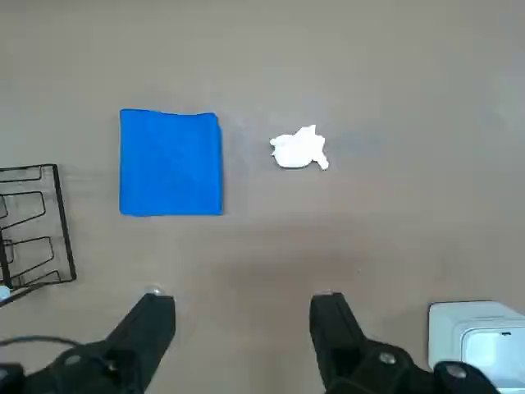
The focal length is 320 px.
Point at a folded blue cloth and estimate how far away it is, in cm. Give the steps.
Position in the image: (171, 162)
Edges: (119, 162), (222, 162)
Size in pixels = 222 - 119 = 103 px
Real size ≈ 18.5 cm
Depth = focal length * real size / size in pixels = 320 * 18.5 / 103 = 57.5 cm
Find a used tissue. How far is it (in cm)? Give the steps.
Position in the image: (299, 151)
Edges: (271, 154), (323, 146)
Size in pixels = sqrt((323 - 271)^2 + (154 - 146)^2) = 53 px
Real size ≈ 9.6 cm
Depth = focal length * real size / size in pixels = 320 * 9.6 / 53 = 58.0 cm
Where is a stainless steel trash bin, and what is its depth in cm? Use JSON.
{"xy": [476, 345], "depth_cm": 55.4}
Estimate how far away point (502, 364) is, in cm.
55.6
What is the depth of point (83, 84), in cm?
57.5
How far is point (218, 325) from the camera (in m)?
0.624
